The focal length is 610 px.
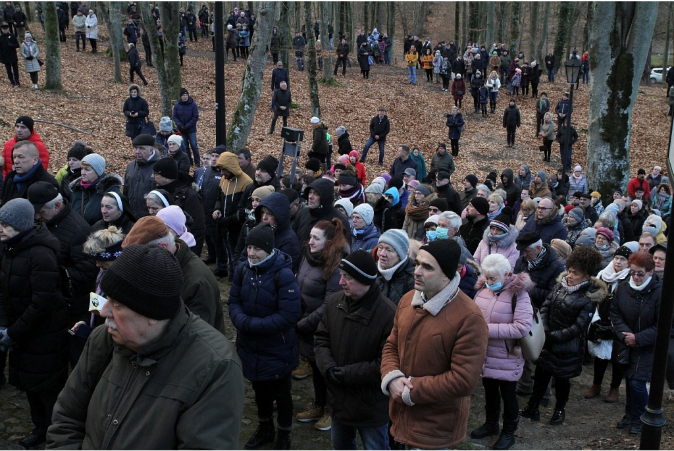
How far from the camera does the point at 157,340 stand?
2381mm

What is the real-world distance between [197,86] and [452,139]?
11649mm

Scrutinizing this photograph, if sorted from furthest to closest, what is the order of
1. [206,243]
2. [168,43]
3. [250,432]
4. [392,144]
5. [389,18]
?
[389,18] > [392,144] > [168,43] > [206,243] > [250,432]

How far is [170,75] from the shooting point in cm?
1878

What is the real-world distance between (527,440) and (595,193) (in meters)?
9.24

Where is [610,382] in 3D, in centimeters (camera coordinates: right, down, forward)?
(328, 189, 729)

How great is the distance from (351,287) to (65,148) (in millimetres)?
13783

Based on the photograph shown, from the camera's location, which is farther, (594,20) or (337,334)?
(594,20)

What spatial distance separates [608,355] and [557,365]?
0.95 metres

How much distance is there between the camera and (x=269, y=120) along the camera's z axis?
2311 cm

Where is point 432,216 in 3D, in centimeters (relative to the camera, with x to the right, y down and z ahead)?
(114, -10, 732)

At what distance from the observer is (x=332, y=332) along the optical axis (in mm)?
4570

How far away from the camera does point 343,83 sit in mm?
31438

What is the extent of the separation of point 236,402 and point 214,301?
179 centimetres

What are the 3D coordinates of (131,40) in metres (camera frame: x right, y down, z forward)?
(-9.54, -8.58, 28.22)

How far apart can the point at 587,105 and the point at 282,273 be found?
96.9ft

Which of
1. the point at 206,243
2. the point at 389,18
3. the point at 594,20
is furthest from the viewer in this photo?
the point at 389,18

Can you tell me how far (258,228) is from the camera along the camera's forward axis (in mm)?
4980

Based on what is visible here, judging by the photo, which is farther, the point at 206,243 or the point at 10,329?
the point at 206,243

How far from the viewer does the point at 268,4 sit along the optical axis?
44.7 feet

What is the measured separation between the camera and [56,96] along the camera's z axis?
21016 mm

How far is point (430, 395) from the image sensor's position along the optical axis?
3.77 meters

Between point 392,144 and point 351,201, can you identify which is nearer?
point 351,201
